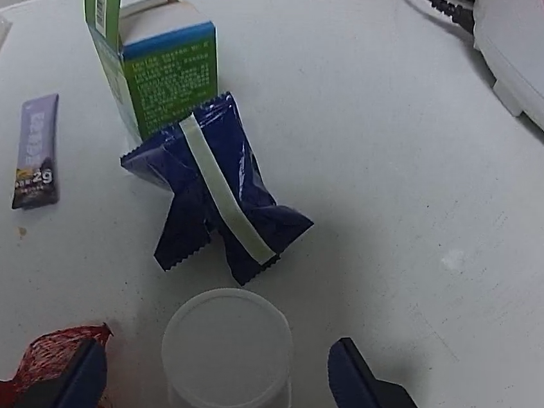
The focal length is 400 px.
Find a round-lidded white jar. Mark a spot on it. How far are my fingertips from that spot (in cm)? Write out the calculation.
Where the fingertips would meet: at (223, 356), depth: about 12.9 cm
Round-lidded white jar: at (226, 365), depth: about 10.4 cm
Ahead = object depth - fingertip depth = 10.4 - 12.9 = -2.5 cm
Right of the fingertips: about 0.0 cm
Down from the fingertips: about -0.5 cm
Straight-line distance = sqrt(ahead^2 + right^2 + down^2) = sqrt((-2.5)^2 + 0.0^2 + (-0.5)^2) = 2.5 cm
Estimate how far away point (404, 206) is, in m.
0.203
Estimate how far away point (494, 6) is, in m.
0.207
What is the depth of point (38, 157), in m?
0.223
